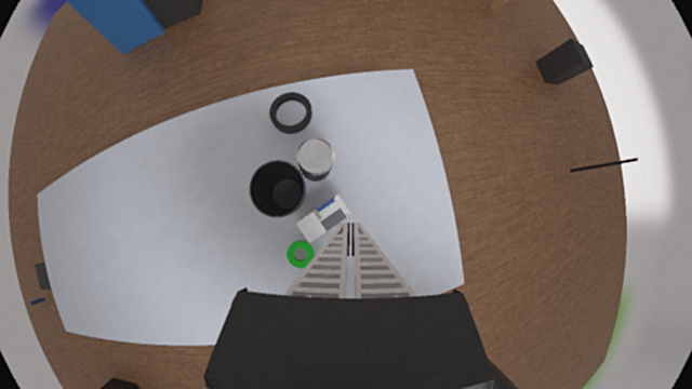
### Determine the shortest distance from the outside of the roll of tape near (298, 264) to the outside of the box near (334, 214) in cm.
1.9 centimeters

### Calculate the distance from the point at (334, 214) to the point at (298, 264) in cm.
17.5 centimeters

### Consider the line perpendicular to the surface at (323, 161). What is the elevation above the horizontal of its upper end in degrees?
89 deg

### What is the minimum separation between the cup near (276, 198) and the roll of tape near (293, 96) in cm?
10.5 centimeters

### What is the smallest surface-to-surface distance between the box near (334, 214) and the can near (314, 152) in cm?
4.8 centimeters

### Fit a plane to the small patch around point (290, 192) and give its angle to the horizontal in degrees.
0 deg

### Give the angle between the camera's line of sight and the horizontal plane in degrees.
82 deg

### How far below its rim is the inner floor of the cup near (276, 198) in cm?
14.4 centimeters

